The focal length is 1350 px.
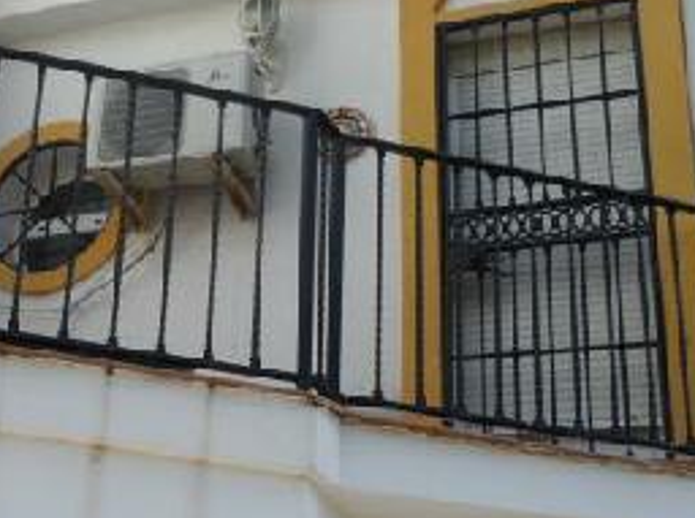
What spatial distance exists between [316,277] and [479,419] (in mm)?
843

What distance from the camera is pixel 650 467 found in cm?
532

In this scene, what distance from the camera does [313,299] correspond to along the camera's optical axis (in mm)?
5159

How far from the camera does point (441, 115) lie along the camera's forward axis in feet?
23.9

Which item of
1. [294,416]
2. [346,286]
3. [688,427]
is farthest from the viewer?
[346,286]

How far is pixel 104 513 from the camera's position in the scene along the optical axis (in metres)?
4.37

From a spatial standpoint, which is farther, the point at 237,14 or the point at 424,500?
the point at 237,14

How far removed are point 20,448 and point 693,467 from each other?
8.54 feet

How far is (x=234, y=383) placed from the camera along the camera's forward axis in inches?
182

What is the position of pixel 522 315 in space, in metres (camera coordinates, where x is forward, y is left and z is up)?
(6.84, -0.85, -0.28)

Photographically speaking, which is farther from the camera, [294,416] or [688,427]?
[688,427]

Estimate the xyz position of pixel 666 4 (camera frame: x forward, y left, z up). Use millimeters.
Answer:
(7142, -1581, 1278)

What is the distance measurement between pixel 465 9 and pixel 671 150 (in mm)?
1421

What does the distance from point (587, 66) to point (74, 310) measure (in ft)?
9.83

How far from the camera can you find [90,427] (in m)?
4.41

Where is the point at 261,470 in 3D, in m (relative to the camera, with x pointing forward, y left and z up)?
(4.54, 0.29, -0.71)

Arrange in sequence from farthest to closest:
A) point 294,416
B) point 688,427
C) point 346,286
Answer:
point 346,286 → point 688,427 → point 294,416

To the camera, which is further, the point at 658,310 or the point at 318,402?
the point at 658,310

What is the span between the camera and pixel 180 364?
468 cm

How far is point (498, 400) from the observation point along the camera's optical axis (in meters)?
6.33

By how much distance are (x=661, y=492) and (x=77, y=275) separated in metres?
3.34

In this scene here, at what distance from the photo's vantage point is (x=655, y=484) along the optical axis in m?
5.31

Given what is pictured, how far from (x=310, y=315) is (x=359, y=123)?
2523mm
